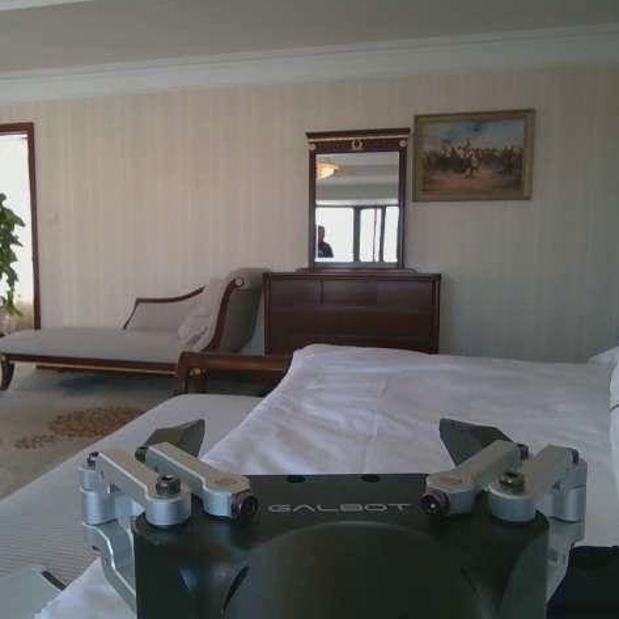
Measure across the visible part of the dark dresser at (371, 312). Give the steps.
Real span ≈ 113.0 cm
Edges: (265, 312), (439, 312)
Span in the image = 439 − 265 = 174 px
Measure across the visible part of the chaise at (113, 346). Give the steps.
Real span ≈ 191.0 cm
Edges: (1, 379), (257, 306)
Span in the image = √((257 − 1)² + (379 − 306)²) = 266 px
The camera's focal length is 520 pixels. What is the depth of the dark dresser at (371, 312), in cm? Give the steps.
Depth = focal length × real span / span in the image = 520 × 113.0 / 174 = 337.7 cm
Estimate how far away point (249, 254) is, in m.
3.941
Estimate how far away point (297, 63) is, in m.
3.731
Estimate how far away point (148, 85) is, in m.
3.971
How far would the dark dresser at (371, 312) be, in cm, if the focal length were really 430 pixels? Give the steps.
Depth = focal length × real span / span in the image = 430 × 113.0 / 174 = 279.3 cm
